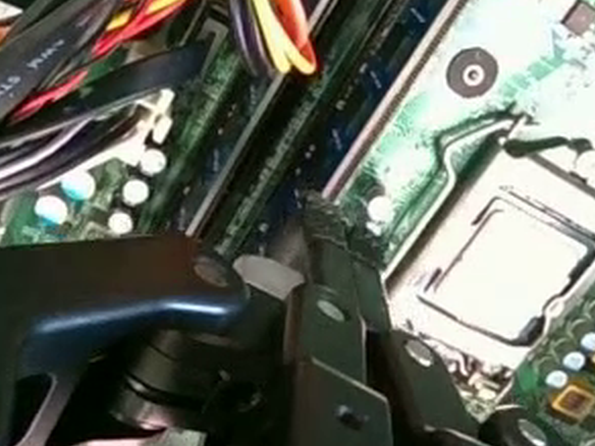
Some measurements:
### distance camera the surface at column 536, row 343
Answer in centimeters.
22.2

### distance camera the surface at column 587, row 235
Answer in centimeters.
21.0

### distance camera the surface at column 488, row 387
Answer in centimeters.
23.0

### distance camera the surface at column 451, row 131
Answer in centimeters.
19.8

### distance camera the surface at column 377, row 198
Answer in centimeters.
20.4

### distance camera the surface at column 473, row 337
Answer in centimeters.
22.0

